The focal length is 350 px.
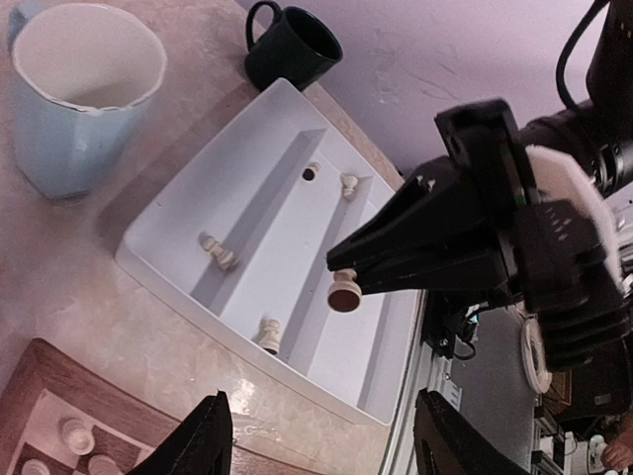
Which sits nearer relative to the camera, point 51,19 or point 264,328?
point 51,19

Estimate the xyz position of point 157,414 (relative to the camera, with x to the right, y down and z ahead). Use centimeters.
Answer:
(-9.3, 10.2, 17.1)

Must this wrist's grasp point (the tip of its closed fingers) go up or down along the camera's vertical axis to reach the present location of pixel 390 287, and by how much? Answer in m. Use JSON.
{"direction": "up", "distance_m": 0.028}

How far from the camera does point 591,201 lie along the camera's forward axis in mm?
79

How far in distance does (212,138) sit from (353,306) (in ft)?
0.75

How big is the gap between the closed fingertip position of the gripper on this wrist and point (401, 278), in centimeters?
7.5

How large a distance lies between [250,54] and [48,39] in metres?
0.27

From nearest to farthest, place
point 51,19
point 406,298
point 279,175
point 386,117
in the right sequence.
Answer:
point 51,19 → point 279,175 → point 406,298 → point 386,117

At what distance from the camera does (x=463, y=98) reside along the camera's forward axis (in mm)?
503

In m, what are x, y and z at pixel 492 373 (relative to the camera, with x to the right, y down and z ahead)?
(0.304, 0.236, 0.527)

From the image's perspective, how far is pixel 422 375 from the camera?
39.2cm

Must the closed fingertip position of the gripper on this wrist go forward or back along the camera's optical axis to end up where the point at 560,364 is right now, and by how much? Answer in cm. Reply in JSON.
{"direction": "back", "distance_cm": 2.3}

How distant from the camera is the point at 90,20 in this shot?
13.9 centimetres

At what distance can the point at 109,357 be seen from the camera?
0.605 ft

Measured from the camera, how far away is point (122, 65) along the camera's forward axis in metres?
0.17

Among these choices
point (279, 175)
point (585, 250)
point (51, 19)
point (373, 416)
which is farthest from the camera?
point (279, 175)

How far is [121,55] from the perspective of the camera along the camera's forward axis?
16.3cm

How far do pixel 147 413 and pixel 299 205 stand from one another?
0.787 ft

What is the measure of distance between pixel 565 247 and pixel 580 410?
188.8cm

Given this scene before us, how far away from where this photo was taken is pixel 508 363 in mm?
597

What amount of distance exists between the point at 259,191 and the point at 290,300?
0.10 meters

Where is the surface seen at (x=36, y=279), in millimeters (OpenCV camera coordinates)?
(-175, 26, 167)

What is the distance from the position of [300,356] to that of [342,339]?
0.06 metres

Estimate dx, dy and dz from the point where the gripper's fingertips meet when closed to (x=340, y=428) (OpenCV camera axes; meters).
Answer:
(0.020, 0.122, 0.190)

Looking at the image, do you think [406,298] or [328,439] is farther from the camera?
[406,298]

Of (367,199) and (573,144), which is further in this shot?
(367,199)

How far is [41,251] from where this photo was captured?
0.574ft
